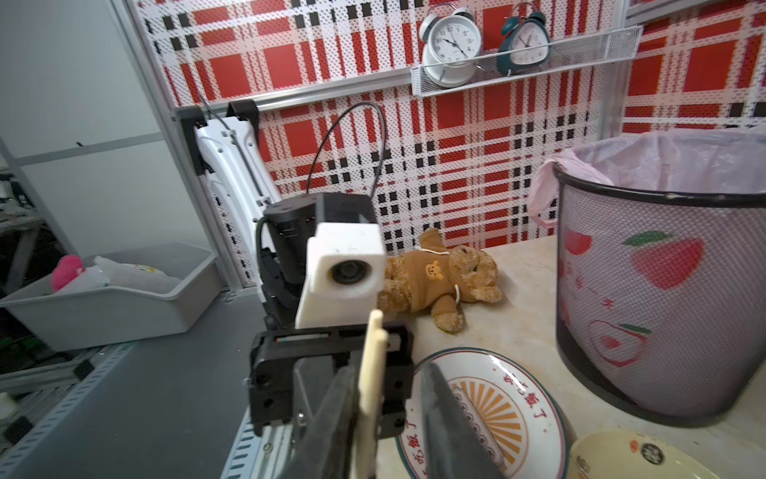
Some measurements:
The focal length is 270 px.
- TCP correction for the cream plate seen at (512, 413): Right: 6.4 inches, down: 10.2 inches
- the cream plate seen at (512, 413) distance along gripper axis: 6.0 inches
